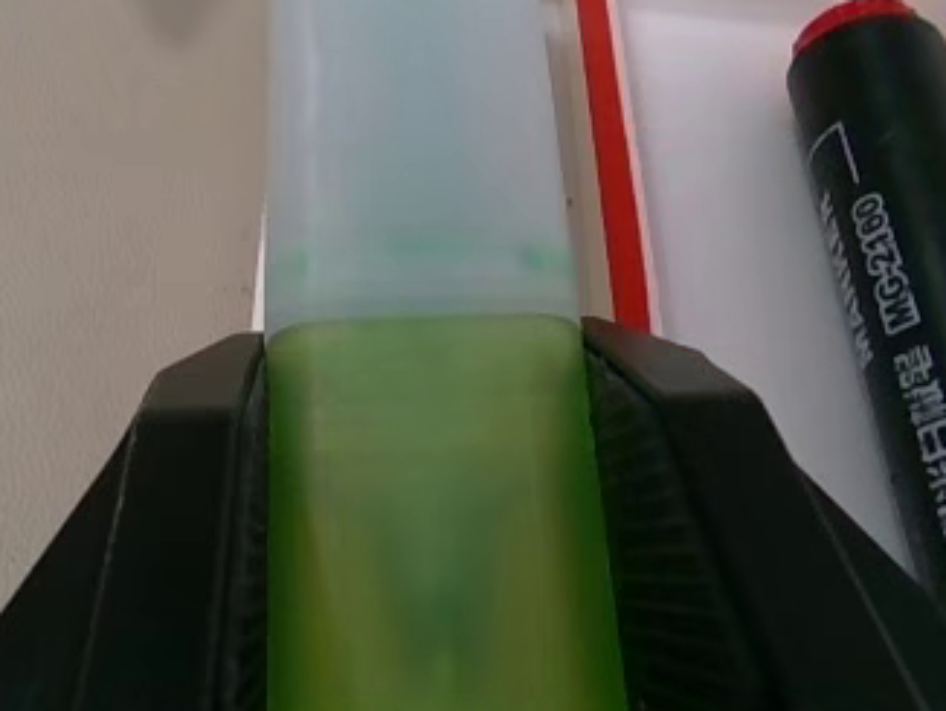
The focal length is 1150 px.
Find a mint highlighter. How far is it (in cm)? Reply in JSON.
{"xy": [445, 671], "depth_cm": 7.9}
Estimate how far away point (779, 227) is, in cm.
15.0
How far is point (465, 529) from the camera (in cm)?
8.3
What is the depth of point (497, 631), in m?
0.08
